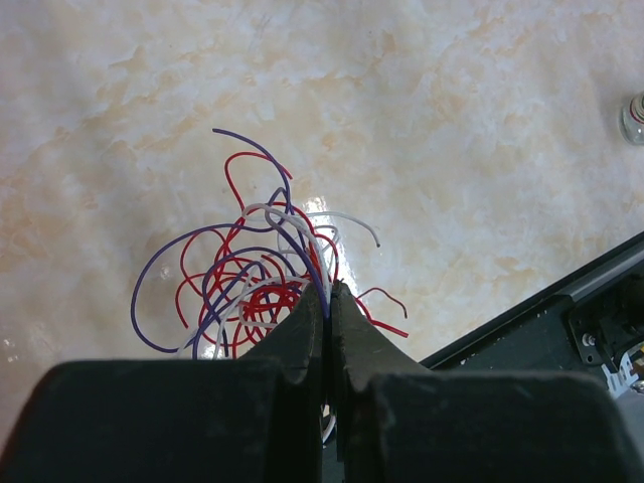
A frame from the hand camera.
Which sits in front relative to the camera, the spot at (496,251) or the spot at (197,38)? The spot at (197,38)
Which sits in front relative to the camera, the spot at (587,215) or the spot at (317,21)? The spot at (317,21)
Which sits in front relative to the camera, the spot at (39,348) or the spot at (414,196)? The spot at (39,348)
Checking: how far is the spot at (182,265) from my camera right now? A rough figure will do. 286 mm
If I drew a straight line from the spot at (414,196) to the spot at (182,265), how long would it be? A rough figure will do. 205 mm
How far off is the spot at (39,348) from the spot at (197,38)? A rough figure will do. 245 mm
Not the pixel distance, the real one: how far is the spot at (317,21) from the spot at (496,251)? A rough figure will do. 268 mm
